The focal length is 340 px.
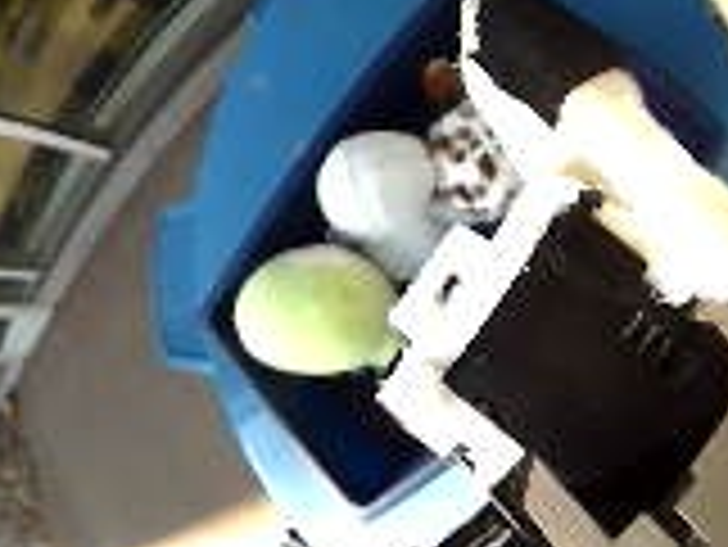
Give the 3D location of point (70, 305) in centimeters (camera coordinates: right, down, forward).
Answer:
(-203.5, 17.4, 186.6)

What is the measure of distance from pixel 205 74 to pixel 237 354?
1507mm

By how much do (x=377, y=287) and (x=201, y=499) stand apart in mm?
1760

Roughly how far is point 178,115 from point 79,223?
2.822 feet

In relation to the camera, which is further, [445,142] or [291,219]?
[291,219]

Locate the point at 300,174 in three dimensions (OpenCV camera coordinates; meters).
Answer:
(-0.048, -0.079, 0.265)

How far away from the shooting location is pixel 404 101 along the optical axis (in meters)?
0.302

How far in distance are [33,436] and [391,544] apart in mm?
3993

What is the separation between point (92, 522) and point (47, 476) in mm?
963

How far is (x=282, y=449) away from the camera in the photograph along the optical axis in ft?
1.195

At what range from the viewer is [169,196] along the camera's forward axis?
1.514 meters

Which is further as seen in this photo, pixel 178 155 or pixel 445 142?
pixel 178 155

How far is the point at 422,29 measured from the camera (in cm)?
24.7

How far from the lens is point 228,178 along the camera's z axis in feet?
1.352

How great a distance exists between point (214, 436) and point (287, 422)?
139.1 cm

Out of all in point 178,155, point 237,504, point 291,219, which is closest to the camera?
point 291,219

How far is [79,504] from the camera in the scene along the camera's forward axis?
1846 mm

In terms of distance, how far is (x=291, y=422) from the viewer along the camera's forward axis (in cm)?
26.1

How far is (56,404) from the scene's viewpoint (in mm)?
1950

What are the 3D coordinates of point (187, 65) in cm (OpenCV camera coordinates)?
(-71.8, -92.3, 124.5)

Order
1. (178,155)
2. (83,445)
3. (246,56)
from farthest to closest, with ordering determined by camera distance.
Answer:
(83,445) → (178,155) → (246,56)

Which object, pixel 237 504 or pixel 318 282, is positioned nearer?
pixel 318 282

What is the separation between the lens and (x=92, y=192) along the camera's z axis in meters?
1.451
